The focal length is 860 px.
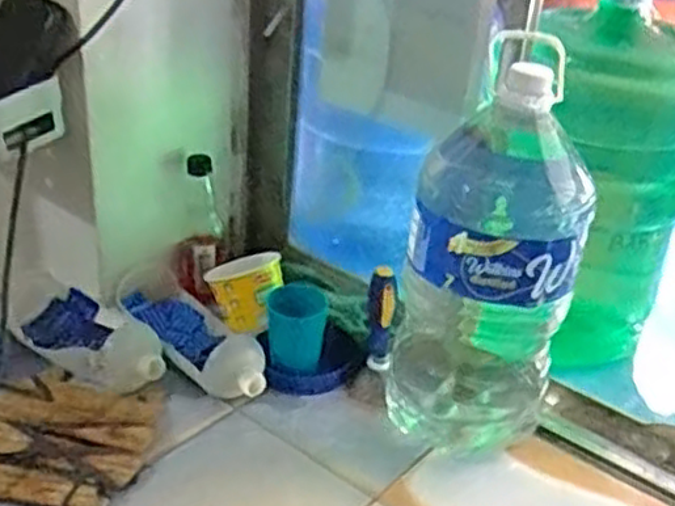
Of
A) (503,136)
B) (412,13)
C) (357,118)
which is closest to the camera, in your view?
(503,136)

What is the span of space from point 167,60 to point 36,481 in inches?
17.76

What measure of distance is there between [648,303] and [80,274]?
682mm

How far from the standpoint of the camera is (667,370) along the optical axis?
967 millimetres

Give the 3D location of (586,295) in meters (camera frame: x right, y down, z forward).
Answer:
(0.294, 0.050, 1.008)

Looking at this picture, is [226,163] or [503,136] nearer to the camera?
[503,136]

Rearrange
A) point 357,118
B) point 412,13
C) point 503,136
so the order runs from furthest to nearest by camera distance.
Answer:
point 357,118, point 412,13, point 503,136

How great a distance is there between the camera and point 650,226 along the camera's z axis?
94.4 cm

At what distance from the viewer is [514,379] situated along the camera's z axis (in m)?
0.89

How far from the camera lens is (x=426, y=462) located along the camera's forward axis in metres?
0.91

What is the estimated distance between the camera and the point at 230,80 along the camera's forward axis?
1.02 metres

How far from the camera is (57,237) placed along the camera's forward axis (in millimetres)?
1034

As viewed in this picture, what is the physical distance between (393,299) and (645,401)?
1.056 feet

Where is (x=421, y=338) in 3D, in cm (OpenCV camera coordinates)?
(8.6, 8.8, 87.7)

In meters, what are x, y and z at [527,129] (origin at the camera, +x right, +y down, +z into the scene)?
(0.181, -0.118, 0.820)

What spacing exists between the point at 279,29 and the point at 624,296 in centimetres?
51.9

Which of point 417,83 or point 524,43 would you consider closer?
point 524,43

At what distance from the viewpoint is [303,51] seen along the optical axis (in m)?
1.05

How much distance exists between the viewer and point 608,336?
1030 millimetres

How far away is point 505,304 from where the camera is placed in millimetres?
811

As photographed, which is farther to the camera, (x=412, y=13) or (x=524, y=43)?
(x=412, y=13)

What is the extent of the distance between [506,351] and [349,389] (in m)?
0.23

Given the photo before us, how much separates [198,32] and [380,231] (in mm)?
384
